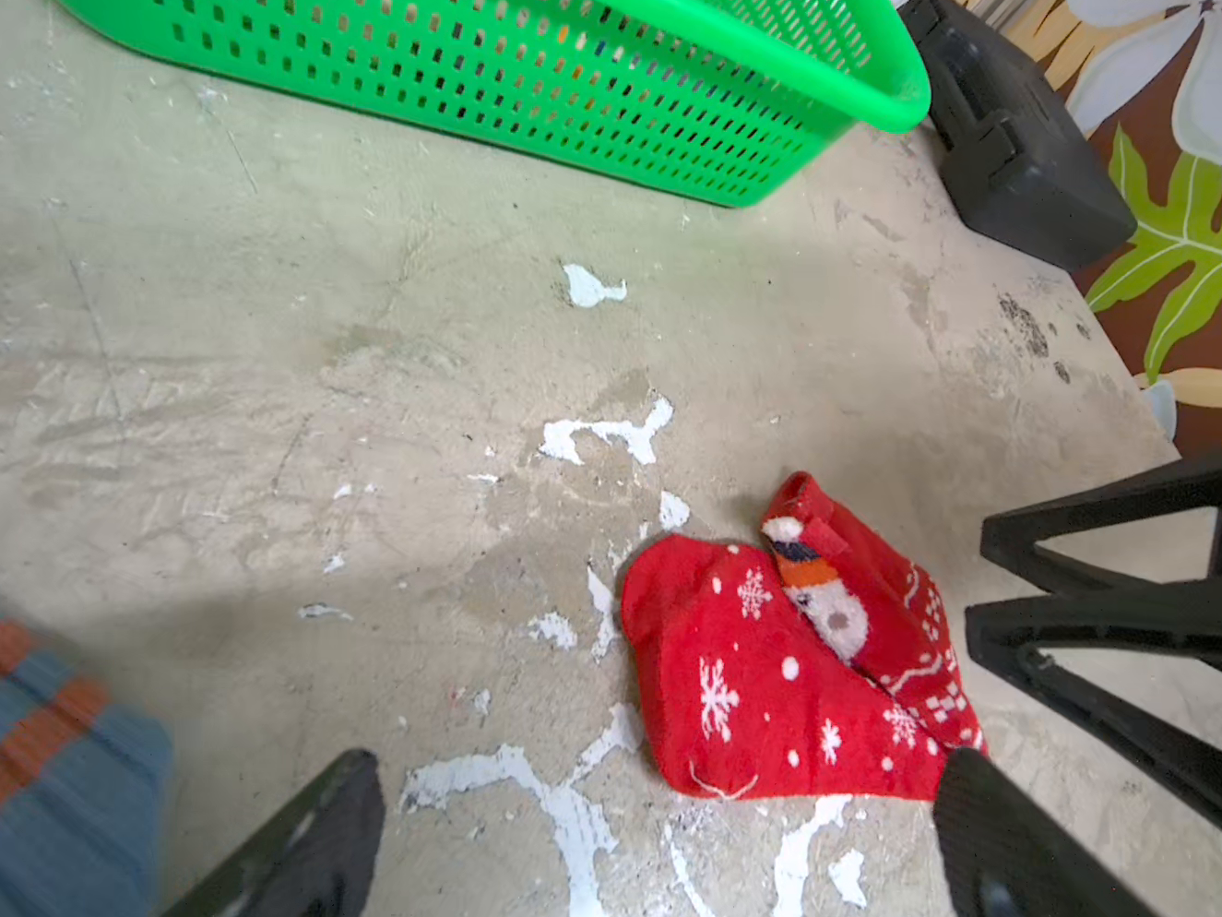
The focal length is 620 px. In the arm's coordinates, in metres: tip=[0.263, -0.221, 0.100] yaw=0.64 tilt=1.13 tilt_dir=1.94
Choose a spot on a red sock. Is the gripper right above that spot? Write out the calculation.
Red sock: pixel (862, 593)
Spot straight below the gripper: (497, 827)
Gap right in the picture: about 0.117 m
Gap up in the picture: about 0.070 m
Picture right, in the arm's axes = (cos(yaw), sin(yaw)) = (cos(0.64), sin(0.64)) = (0.802, 0.597)
Picture up, in the arm's axes = (-sin(yaw), cos(yaw)) = (-0.597, 0.802)
Move = gap right * picture right + gap up * picture up = 0.117 * (0.802, 0.597) + 0.070 * (-0.597, 0.802) = (0.052, 0.126) m
Goal = tip + move = (0.263, -0.221) + (0.052, 0.126) = (0.315, -0.095) m
Length of the move = sqrt(0.052^2 + 0.126^2) = 0.136 m
Lined up (within 0.02 m)? 0.136 >= 0.02, so no
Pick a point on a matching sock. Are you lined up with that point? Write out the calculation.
Matching sock: pixel (800, 689)
Spot straight below the gripper: (497, 827)
Gap right in the picture: about 0.100 m
Gap up in the picture: about 0.041 m
Picture right, in the arm's axes = (cos(yaw), sin(yaw)) = (cos(0.64), sin(0.64)) = (0.802, 0.597)
Picture up, in the arm's axes = (-sin(yaw), cos(yaw)) = (-0.597, 0.802)
Move = gap right * picture right + gap up * picture up = 0.100 * (0.802, 0.597) + 0.041 * (-0.597, 0.802) = (0.056, 0.093) m
Goal = tip + move = (0.263, -0.221) + (0.056, 0.093) = (0.319, -0.128) m
Length of the move = sqrt(0.056^2 + 0.093^2) = 0.109 m
Lined up (within 0.02 m)? 0.109 >= 0.02, so no
